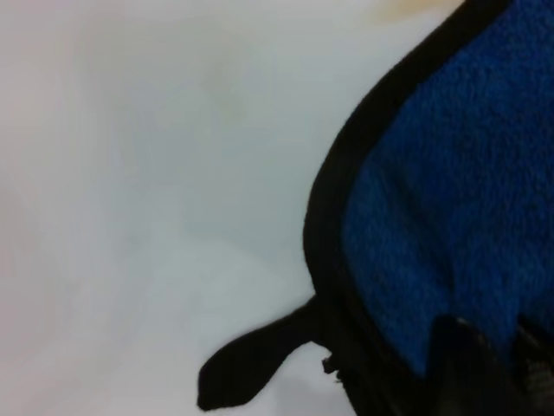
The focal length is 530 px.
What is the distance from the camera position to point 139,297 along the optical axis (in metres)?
0.157

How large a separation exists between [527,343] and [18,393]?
0.149 m

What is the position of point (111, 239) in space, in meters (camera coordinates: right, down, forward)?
(-0.048, 0.008, 0.159)

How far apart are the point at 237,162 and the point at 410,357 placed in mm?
68

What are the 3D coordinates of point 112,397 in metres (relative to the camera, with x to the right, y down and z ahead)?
(-0.049, 0.056, 0.161)

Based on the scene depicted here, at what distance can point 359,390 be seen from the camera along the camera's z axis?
137mm

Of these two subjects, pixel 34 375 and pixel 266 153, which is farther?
pixel 34 375

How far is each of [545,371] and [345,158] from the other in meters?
0.066

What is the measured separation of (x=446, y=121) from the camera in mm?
133

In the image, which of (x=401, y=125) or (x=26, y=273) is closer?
(x=401, y=125)

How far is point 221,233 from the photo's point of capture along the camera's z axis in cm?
14.9

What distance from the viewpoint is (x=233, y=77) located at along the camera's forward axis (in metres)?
0.145

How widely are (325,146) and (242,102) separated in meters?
0.026

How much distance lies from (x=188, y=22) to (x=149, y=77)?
0.063ft

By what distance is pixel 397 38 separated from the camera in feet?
0.444

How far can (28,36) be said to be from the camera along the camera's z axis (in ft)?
0.535

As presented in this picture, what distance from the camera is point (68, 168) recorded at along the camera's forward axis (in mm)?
162

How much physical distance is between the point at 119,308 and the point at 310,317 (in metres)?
0.059

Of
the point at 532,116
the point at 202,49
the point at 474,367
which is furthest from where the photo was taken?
the point at 202,49

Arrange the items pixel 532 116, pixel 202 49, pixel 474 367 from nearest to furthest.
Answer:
1. pixel 474 367
2. pixel 532 116
3. pixel 202 49

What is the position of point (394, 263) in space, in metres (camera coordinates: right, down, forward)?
(0.031, 0.013, 0.134)

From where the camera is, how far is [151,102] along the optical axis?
0.504 feet

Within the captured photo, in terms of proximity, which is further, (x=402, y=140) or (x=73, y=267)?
(x=73, y=267)
